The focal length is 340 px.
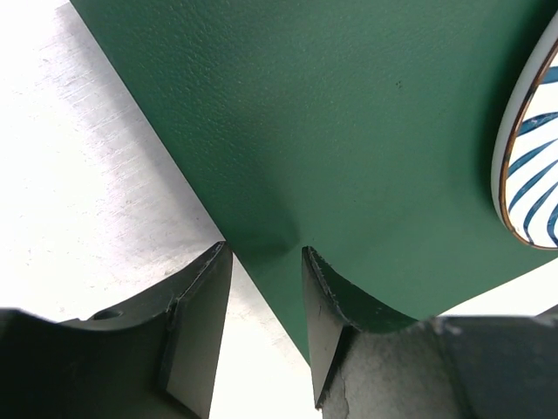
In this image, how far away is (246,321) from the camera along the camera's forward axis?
0.19 metres

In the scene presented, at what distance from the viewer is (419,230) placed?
18.9cm

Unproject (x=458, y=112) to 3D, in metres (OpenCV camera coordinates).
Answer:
(0.080, -0.045, 0.151)

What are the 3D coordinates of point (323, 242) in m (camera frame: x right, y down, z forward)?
(0.023, 0.014, 0.170)

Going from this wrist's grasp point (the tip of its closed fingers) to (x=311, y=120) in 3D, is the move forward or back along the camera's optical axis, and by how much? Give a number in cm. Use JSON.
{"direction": "back", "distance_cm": 1.9}

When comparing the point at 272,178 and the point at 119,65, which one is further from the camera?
the point at 272,178

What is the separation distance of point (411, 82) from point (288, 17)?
0.191ft

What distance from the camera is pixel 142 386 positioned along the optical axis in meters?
0.06

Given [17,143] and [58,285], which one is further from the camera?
[58,285]

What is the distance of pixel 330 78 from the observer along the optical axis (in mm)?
124

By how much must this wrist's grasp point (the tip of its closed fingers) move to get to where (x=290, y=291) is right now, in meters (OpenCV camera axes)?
(0.012, 0.025, 0.034)

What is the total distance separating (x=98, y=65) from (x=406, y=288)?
201 mm

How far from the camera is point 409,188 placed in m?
0.17

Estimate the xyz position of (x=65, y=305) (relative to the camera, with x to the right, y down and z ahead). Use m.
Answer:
(-0.092, 0.040, 0.148)

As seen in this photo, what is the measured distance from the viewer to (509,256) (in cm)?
23.8

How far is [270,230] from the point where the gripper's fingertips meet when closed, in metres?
0.01

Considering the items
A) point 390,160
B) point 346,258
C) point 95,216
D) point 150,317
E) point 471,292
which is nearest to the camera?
point 150,317

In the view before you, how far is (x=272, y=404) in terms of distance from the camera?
0.26 meters

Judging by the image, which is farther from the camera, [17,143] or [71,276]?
[71,276]

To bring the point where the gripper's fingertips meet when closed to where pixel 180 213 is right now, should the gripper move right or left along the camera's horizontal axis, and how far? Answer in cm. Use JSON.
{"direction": "left", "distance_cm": 3.4}

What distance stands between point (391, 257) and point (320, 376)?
0.396ft

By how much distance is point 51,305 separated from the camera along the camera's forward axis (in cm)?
14.6

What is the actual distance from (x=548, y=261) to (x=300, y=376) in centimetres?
21.1

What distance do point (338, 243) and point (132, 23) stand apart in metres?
0.13

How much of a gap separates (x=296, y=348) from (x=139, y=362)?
0.611 ft

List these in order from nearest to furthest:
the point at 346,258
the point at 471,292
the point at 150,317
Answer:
1. the point at 150,317
2. the point at 346,258
3. the point at 471,292

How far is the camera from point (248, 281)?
17.5 centimetres
